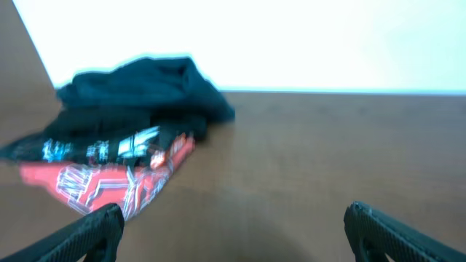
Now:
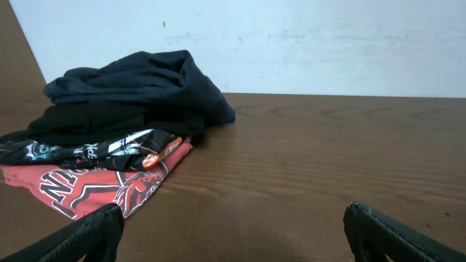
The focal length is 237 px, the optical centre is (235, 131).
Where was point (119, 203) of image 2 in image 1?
[130, 201]
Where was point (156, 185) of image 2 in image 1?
[162, 183]
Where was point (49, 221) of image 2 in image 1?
[64, 218]
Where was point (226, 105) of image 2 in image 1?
[226, 106]
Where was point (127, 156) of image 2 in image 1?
[136, 157]
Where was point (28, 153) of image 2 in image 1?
[44, 156]
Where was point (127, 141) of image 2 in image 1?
[136, 144]
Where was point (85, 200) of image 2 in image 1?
[99, 198]
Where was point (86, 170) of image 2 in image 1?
[98, 170]
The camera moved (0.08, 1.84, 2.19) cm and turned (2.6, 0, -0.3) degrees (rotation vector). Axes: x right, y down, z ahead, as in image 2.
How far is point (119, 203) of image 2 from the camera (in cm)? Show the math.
Match in image 1: (130, 201)
Lens distortion: small
With the camera's turn undone = (130, 201) rotated by (-2.6, 0, 0.3) degrees = (128, 212)
Parallax in x = 128 - 119 = 9 px, too small to triangulate
Depth ~ 28.3 cm
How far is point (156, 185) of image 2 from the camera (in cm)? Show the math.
Match in image 1: (162, 183)
Lens distortion: small
With the camera's turn undone = (162, 183) rotated by (-2.6, 0, 0.3) degrees = (161, 194)
Parallax in y = 194 - 185 = 9 px, too small to triangulate
Depth ~ 32.1 cm
